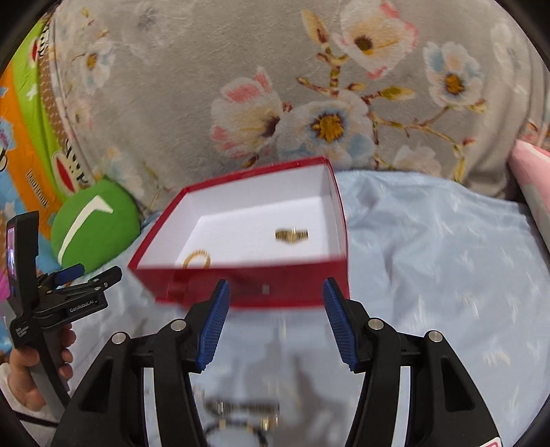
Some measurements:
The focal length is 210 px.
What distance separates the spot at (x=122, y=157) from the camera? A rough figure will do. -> That's 19 inches.
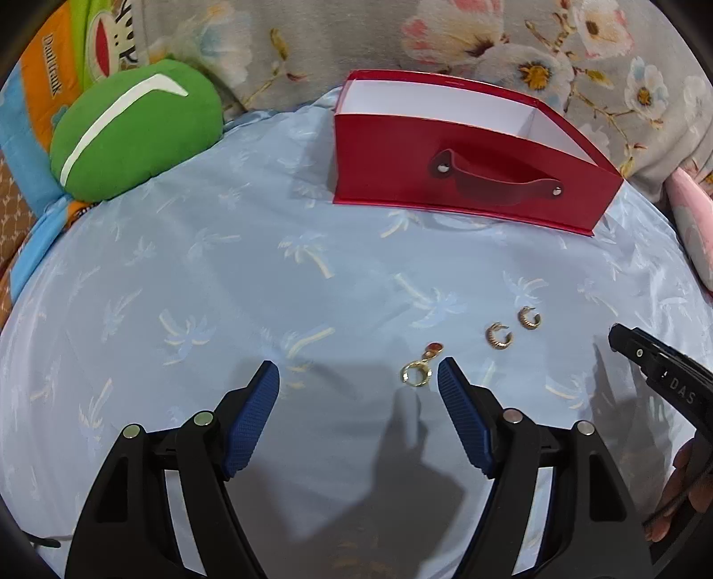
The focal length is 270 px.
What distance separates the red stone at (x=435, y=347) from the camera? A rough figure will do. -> That's 6 inches.
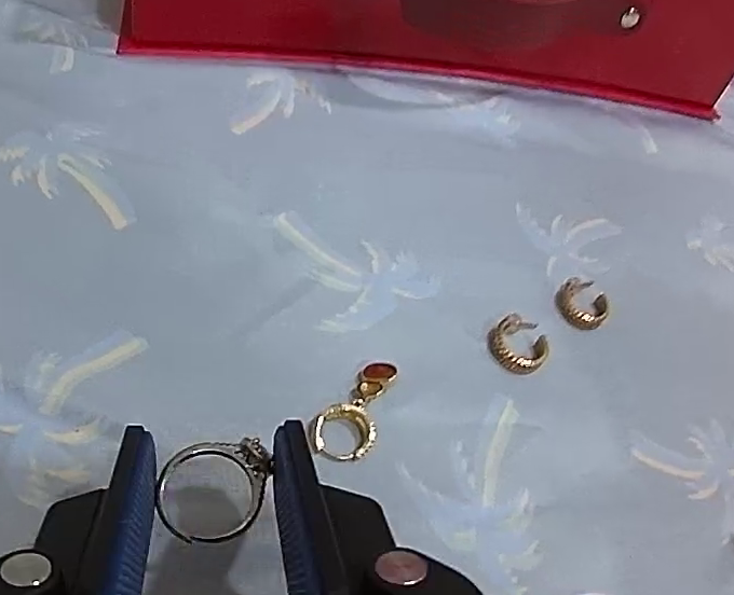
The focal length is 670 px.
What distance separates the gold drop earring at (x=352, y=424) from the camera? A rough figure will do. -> That's 6 inches.
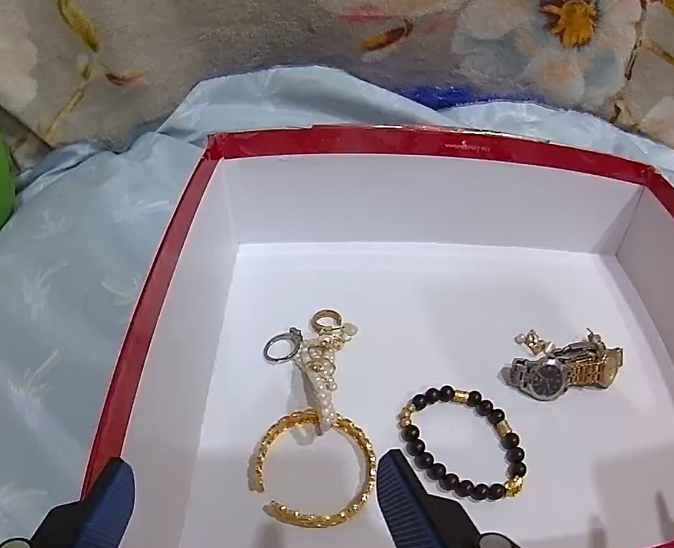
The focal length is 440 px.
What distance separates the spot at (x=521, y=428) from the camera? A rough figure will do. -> That's 8 inches.
